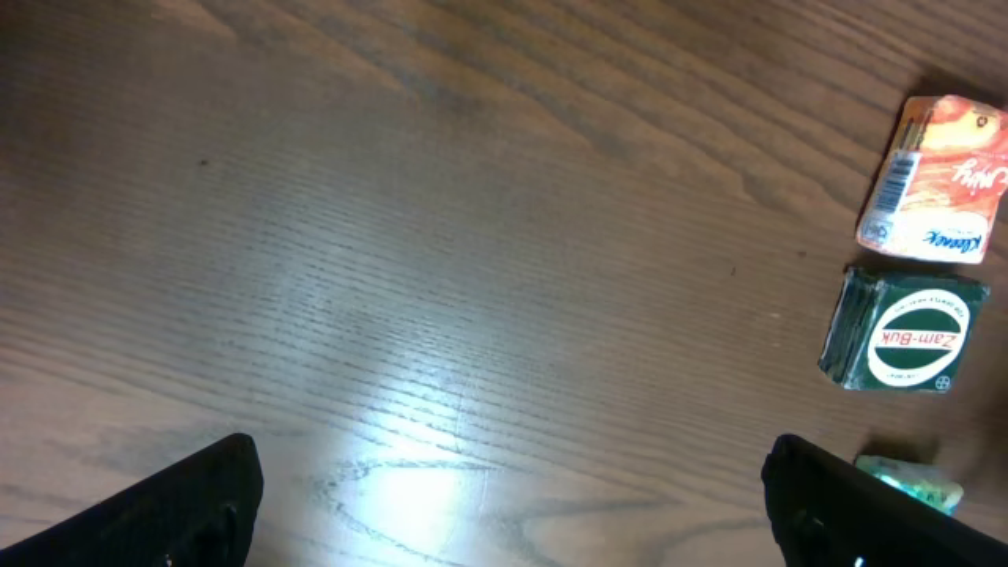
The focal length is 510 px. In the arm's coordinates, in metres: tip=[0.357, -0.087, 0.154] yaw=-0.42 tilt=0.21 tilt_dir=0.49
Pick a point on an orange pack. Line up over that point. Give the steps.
Orange pack: pixel (942, 178)
Where the gripper would land: (463, 257)
Offset right in the picture ≈ 0.221 m
Offset up in the picture ≈ 0.040 m
Picture right, in the arm's axes = (cos(yaw), sin(yaw)) = (cos(-0.42), sin(-0.42)) = (0.913, -0.408)
Picture up, in the arm's axes = (-sin(yaw), cos(yaw)) = (0.408, 0.913)
Move = offset right · picture right + offset up · picture up = 0.221 · (0.913, -0.408) + 0.040 · (0.408, 0.913) = (0.218, -0.054) m
Goal = tip + move = (0.357, -0.087) + (0.218, -0.054) = (0.575, -0.141) m
Distance to move = √(0.218² + (-0.054)²) = 0.225 m
Lined up already (within 0.02 m)? 0.225 ≥ 0.02, so no
